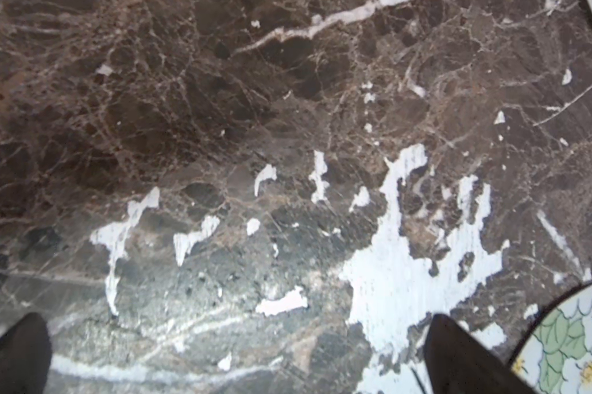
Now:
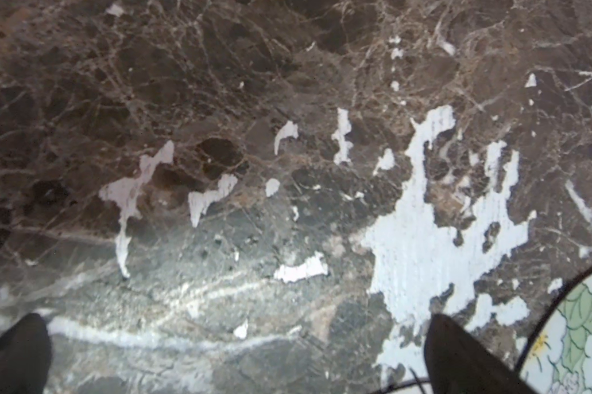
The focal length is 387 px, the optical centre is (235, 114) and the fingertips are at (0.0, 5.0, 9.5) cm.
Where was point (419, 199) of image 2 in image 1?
[394, 233]
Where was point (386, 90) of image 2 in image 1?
[359, 132]
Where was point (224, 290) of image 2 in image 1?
[208, 325]
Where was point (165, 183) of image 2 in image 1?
[152, 226]
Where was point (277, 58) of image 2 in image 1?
[256, 107]
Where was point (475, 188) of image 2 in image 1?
[448, 220]
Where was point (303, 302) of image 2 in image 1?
[284, 334]
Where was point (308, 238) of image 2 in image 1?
[287, 273]
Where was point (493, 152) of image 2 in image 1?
[465, 186]
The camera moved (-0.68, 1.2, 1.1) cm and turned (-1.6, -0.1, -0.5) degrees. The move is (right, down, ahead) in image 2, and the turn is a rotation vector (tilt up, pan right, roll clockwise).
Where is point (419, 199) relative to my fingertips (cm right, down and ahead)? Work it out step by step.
Match in image 1: (394, 233)
Lens distortion: small
Corrected for the turn = (394, 233) rotated by (1.6, 0.1, 0.5) degrees = (392, 223)
Parallax in x = 392 - 419 = -27 px
Pixels from centre = 392 - 235 = 157 px
Depth = (focal length * move right - pixels from centre * move ahead) / parallax = (387 * (-0.68) - 157 * 1.1) / (-27) = (-263.16 - 172.7) / (-27) = -435.86 / (-27) = 16.1 cm
Right of the camera: about 7.7 cm
Down from the camera: about 3.3 cm
From the fingertips = (right, down, depth) - fingertips = (7.7, 3.3, 16.1) - (0.0, 5.0, 9.5) = (7.7, -1.7, 6.6) cm
If I closed now, would that point be between the fingertips? no
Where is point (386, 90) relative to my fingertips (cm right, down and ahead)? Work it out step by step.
Match in image 1: (359, 132)
Lens distortion: small, but non-square pixels can throw off triangulation
Depth by eye: about 15.5 cm
Right of the camera = (x - centre x) * depth / focal length = (386 - 235) * 15.5 / 387 = 6.0 cm
Down from the camera = (y - centre y) * depth / focal length = (90 - 114) * 15.5 / 387 = -1.0 cm
From the fingertips = (right, down, depth) - fingertips = (6.0, -1.0, 15.5) - (0.0, 5.0, 9.5) = (6.0, -6.0, 6.0) cm
If I closed now, would that point be between the fingertips? no
